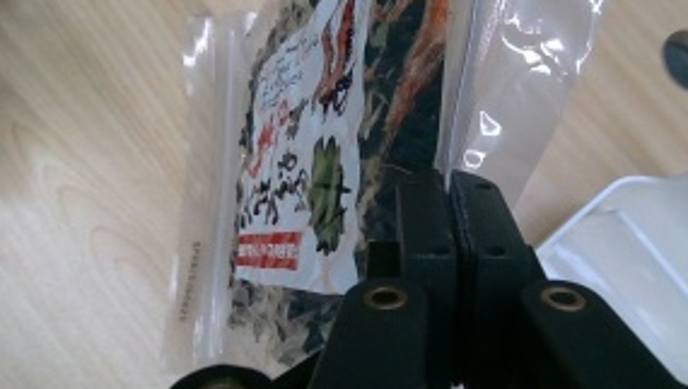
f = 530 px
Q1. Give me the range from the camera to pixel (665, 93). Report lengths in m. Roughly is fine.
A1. I'd say 0.34 metres.

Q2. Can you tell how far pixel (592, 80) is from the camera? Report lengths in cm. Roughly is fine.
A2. Its depth is about 34 centimetres.

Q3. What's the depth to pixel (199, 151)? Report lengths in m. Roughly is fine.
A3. About 0.31 metres.

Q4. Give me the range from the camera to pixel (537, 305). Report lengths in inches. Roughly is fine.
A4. 3 inches from the camera.

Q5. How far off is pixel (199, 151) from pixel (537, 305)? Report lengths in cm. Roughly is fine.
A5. approx 27 centimetres

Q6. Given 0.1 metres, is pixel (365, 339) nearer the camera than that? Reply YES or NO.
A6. YES

